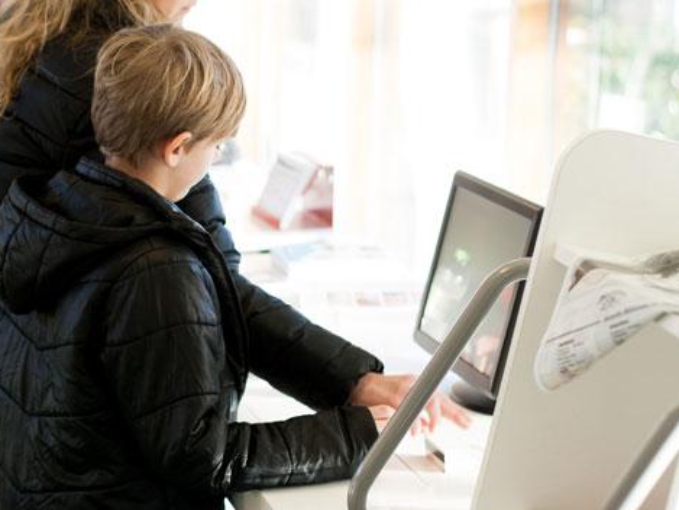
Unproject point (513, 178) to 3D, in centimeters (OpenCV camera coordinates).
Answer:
(38, -17, 359)

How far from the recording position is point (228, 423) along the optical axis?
2.15 metres

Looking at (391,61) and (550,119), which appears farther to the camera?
(391,61)

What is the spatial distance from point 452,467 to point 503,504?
2.08 ft

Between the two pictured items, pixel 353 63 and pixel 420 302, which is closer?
pixel 420 302

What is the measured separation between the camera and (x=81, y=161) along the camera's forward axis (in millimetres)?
2175

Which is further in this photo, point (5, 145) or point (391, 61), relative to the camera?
point (391, 61)

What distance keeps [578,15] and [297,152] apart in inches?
41.6

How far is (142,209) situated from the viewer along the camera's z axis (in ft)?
6.85

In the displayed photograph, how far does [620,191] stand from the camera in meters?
1.66

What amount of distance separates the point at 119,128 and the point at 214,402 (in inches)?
15.1

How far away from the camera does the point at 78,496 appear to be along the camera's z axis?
212 cm

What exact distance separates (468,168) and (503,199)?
134 centimetres

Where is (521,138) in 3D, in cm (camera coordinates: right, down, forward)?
(39, -25, 357)

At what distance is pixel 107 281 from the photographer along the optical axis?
2054 mm

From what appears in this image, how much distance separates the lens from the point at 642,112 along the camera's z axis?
3169 millimetres

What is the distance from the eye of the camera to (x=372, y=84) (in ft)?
15.8

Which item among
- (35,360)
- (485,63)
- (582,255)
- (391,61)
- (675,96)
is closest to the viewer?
(582,255)

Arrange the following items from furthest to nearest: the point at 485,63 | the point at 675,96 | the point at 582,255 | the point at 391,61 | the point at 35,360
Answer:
the point at 391,61
the point at 485,63
the point at 675,96
the point at 35,360
the point at 582,255

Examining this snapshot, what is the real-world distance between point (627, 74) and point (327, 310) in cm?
74

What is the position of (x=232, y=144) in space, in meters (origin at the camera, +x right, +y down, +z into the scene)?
(-0.31, -0.32, 4.75)

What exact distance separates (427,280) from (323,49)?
2281mm

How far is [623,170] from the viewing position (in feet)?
5.43
